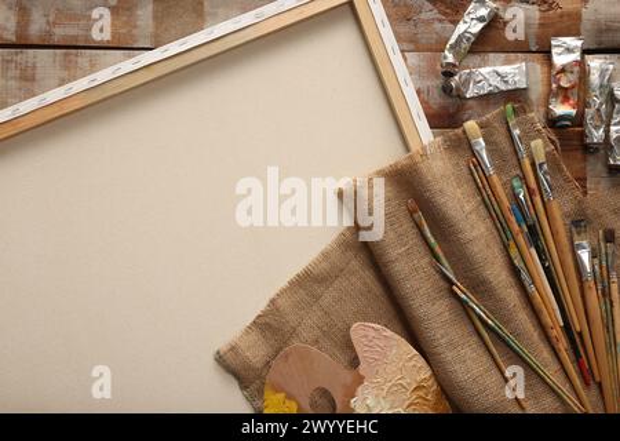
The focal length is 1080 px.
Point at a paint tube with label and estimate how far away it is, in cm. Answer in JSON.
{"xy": [565, 80], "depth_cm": 120.0}
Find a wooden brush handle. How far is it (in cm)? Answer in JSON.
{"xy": [572, 279], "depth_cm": 115.5}
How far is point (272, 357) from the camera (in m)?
1.161
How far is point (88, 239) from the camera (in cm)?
116.0
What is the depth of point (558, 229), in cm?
115.5
